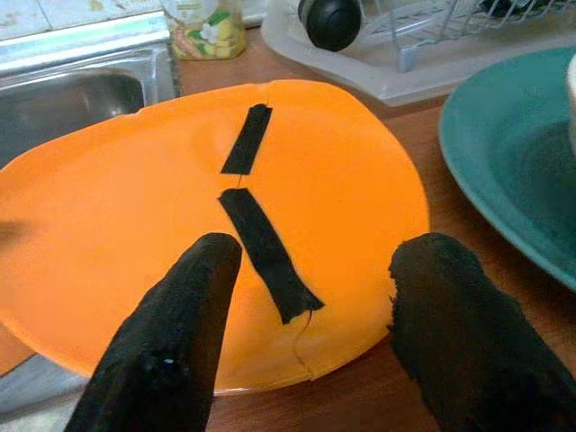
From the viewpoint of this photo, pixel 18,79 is 40.5 centimeters away.
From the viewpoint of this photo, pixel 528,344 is 6.1 centimeters away.
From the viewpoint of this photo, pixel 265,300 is 14.8 centimeters away.
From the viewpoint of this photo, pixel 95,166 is 21.8 centimeters away.
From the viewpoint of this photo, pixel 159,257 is 16.9 centimeters away.
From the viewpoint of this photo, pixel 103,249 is 17.2 centimeters away.
